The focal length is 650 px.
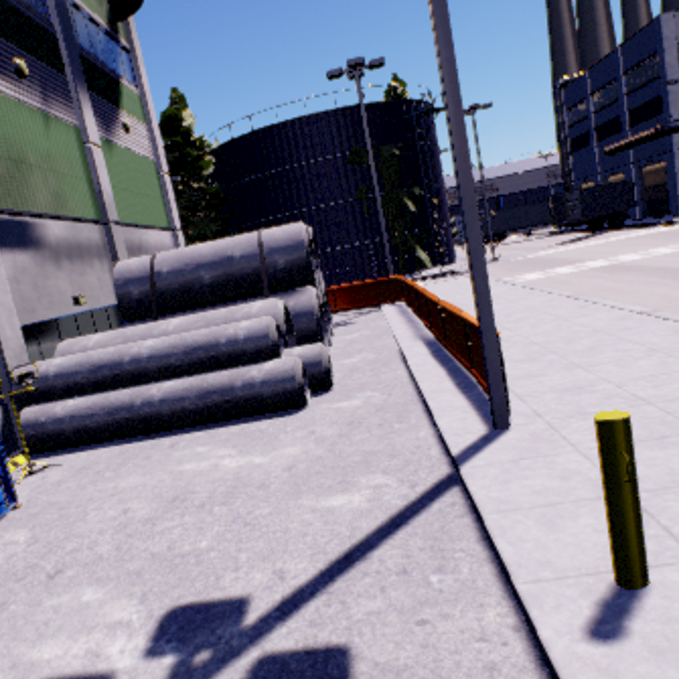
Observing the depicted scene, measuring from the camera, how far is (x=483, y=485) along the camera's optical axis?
666cm

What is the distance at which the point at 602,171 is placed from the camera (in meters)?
69.3

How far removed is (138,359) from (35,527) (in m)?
4.96

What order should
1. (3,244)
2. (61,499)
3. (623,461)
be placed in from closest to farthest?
1. (623,461)
2. (61,499)
3. (3,244)

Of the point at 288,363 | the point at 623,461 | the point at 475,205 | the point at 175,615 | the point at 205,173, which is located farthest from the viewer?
the point at 205,173

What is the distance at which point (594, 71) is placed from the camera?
67.3m

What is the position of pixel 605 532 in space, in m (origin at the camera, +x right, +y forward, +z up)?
(2.08, 5.30, -1.55)

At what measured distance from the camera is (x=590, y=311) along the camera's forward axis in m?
16.2

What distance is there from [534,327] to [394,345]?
372cm

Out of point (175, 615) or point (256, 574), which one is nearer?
point (175, 615)

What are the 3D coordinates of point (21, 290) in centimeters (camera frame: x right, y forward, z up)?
(-738, 1439, 110)

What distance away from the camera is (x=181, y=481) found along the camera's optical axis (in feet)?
29.5

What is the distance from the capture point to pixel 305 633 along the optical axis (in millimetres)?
4751

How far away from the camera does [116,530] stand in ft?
24.7

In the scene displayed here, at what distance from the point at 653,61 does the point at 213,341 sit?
55.6m

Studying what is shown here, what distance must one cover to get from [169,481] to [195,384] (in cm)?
330

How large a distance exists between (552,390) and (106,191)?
16123 millimetres

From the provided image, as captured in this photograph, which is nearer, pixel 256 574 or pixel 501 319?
pixel 256 574

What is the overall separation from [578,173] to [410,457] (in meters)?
74.9

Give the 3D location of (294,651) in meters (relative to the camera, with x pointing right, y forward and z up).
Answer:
(-0.34, 4.54, -2.26)

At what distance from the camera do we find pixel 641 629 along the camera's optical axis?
13.2 feet

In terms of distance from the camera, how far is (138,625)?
5230 mm

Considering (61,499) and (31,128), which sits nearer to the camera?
(61,499)
